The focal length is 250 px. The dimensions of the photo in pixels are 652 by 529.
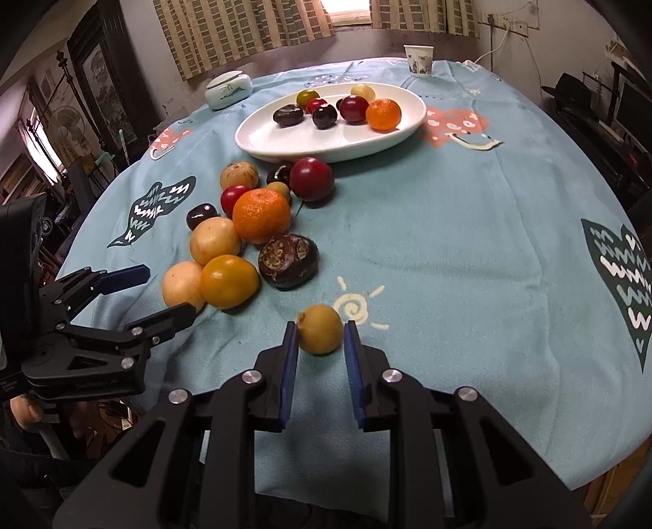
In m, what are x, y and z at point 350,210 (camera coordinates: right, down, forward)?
(0.024, -0.048, 0.210)

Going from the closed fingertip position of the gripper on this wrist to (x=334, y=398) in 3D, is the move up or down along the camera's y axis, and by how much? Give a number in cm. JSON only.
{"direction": "down", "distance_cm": 3.6}

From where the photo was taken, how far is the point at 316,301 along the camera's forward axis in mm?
164

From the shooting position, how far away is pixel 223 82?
48.7cm

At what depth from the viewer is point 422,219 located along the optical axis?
0.617 ft

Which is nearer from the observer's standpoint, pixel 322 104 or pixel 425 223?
pixel 425 223

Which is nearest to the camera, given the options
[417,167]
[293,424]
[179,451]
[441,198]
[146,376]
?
[179,451]

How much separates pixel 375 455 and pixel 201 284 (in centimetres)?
15.3

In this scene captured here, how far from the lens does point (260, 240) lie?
0.189m

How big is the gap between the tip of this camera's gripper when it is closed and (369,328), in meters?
0.031

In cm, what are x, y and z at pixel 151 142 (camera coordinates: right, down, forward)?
(-99.6, -72.0, 107.6)

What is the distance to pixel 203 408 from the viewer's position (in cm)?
6.6

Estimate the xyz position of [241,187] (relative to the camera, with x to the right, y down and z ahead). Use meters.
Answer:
(-0.078, -0.075, 0.224)

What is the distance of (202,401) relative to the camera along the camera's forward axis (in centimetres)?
7.0

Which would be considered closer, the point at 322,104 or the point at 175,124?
the point at 322,104

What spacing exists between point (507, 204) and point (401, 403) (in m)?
0.206

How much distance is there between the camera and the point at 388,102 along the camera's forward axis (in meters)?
0.246

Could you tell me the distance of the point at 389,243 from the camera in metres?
0.181

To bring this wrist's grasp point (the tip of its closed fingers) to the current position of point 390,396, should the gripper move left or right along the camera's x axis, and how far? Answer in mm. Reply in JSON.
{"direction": "right", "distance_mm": 21}

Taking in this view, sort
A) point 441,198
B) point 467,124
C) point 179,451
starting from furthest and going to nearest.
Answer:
point 467,124 → point 441,198 → point 179,451

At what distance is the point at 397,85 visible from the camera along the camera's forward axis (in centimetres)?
40.0

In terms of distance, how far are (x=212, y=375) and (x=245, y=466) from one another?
115 mm

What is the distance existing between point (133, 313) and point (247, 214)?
154 millimetres

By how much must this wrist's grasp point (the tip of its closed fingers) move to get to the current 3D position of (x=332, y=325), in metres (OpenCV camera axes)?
(0.004, -0.005, 0.001)

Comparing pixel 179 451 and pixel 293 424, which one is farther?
pixel 293 424

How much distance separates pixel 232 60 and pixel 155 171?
1.063 meters

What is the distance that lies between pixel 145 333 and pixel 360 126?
0.320 meters
